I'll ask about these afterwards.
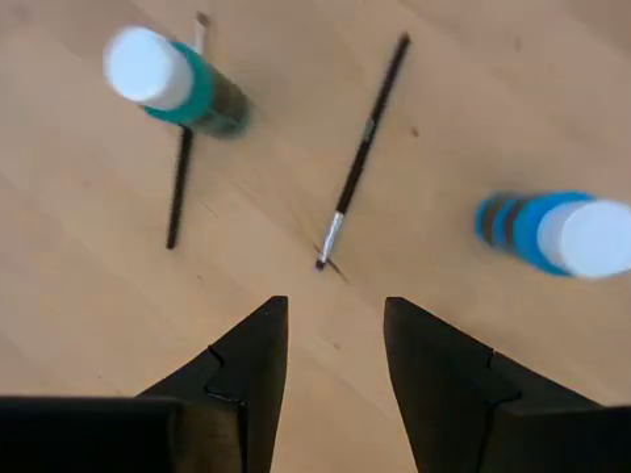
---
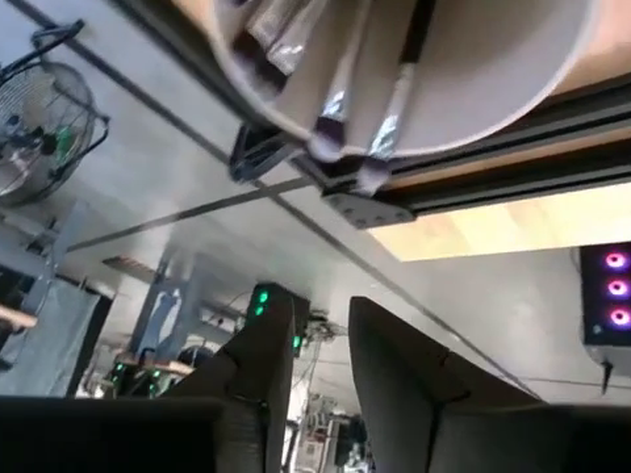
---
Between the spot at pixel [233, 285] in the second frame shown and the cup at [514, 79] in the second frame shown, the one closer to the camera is the cup at [514, 79] in the second frame shown.
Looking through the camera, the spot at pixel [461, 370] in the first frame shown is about 69 millimetres away.
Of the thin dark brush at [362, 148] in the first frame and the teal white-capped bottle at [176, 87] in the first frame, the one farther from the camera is the thin dark brush.
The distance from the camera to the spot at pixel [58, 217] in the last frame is 2767 millimetres.
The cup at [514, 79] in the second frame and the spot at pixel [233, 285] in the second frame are 3597 millimetres apart.
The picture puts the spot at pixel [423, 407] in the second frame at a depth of 63 millimetres.
